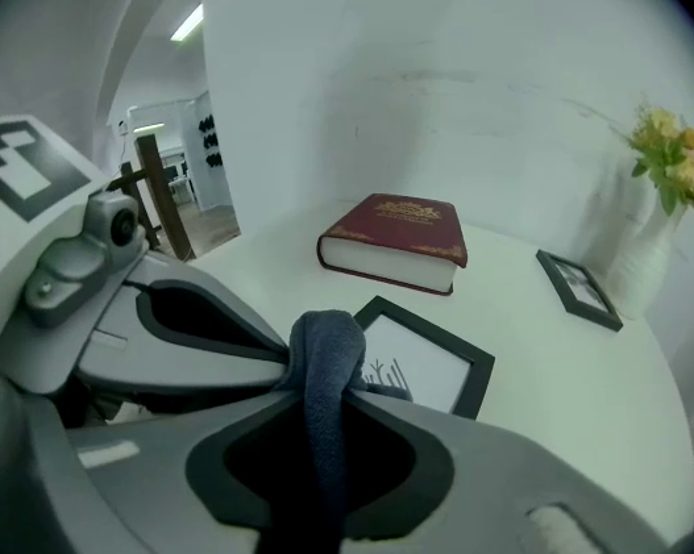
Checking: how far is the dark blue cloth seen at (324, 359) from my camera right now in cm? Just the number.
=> 9.7
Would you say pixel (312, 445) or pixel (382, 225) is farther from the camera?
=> pixel (382, 225)
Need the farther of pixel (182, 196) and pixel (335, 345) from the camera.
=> pixel (182, 196)
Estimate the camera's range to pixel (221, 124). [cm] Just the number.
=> 52.3
